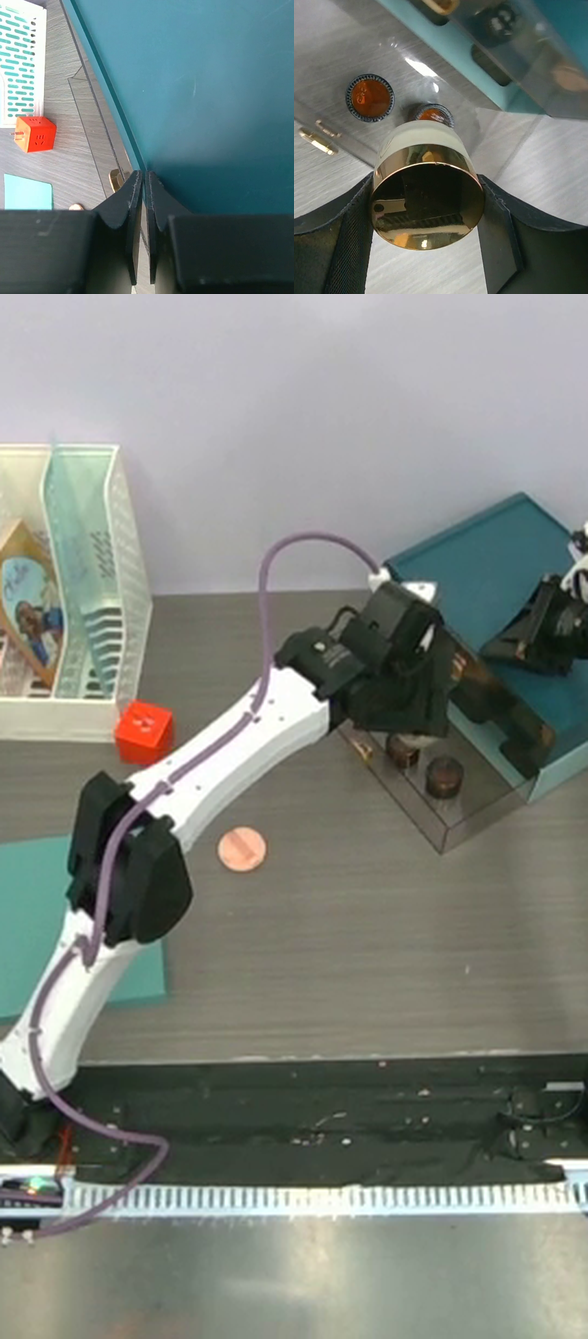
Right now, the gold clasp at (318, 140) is 5 inches from the gripper tips.
